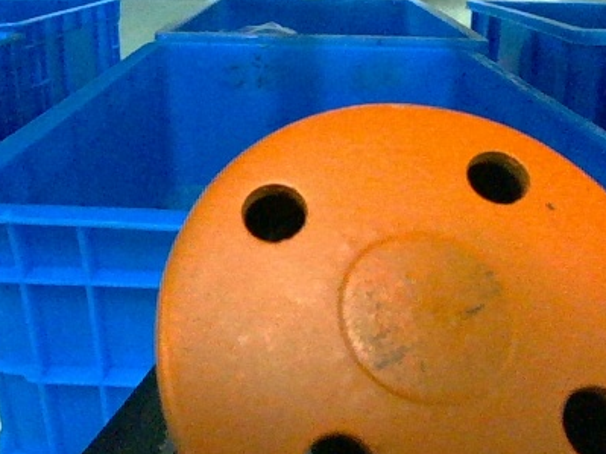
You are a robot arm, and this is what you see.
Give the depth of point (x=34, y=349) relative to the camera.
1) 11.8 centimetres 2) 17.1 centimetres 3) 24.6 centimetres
3

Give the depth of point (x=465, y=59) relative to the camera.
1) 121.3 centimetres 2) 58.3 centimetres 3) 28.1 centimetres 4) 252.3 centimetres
2

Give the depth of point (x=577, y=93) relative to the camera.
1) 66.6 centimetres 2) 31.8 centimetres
1

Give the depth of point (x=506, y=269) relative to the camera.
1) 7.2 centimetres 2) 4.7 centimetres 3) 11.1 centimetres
1

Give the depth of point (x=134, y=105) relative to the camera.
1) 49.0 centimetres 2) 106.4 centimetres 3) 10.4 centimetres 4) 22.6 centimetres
1

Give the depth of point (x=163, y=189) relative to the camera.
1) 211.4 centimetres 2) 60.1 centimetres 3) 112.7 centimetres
2

